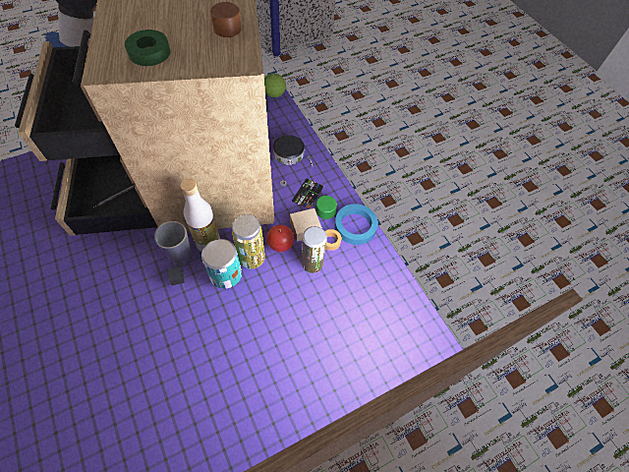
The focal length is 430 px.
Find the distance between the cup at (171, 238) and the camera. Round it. 98 cm.
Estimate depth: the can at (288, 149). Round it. 116 cm.
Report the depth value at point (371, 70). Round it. 266 cm.
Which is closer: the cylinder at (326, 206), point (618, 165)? The cylinder at (326, 206).
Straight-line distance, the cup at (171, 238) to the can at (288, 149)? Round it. 40 cm.
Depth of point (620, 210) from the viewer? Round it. 218 cm.
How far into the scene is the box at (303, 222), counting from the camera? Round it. 104 cm.
